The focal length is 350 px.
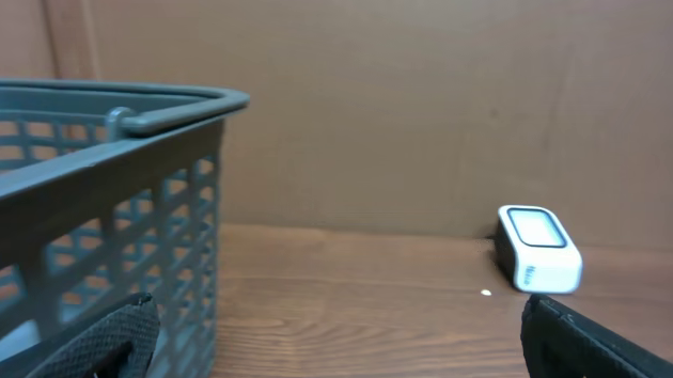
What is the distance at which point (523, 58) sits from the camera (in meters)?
0.553

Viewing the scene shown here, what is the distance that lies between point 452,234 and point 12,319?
0.641m

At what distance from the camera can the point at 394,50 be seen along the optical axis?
22.32 inches

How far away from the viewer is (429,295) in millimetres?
489

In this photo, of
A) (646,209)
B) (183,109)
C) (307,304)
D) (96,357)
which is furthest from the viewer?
(646,209)

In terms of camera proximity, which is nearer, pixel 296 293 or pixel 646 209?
pixel 296 293

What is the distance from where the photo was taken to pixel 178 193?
0.211 meters

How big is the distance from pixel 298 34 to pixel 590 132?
51.7 centimetres

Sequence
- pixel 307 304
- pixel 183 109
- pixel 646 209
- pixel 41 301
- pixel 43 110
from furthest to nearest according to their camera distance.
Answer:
pixel 646 209
pixel 307 304
pixel 43 110
pixel 183 109
pixel 41 301

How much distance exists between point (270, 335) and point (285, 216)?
29.7 cm

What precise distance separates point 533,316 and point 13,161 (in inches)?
16.29

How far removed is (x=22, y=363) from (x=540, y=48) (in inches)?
26.25

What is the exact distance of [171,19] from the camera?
1.902 feet

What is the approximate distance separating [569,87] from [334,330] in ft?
1.739

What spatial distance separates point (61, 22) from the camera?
59.7 cm

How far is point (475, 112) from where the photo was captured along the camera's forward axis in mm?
587

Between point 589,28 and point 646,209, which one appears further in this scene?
point 646,209

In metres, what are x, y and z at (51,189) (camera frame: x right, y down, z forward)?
(-0.093, 0.000, 0.112)

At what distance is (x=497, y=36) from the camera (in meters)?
0.547

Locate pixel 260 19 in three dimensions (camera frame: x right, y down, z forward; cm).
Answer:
(-12.6, -27.8, 56.8)

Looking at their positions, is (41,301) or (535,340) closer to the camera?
(535,340)

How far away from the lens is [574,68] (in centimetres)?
55.2

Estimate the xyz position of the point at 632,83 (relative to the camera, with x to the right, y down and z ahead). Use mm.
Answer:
(476, -169, 552)
